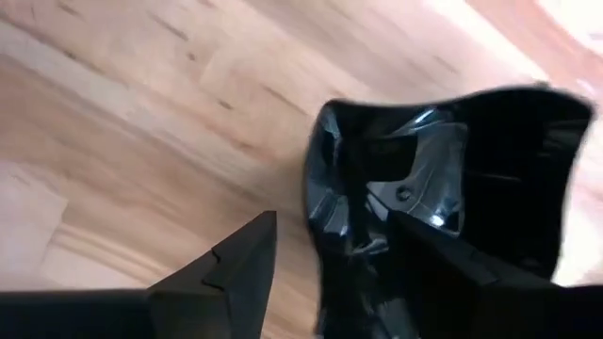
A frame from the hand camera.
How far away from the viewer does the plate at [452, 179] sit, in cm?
12.1 cm
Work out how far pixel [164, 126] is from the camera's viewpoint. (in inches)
4.4 in
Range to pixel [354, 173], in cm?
11.9 cm
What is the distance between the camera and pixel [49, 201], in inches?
4.6 in
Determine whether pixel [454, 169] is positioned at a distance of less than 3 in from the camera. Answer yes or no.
no
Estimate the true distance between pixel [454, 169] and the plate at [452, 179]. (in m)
0.004 m
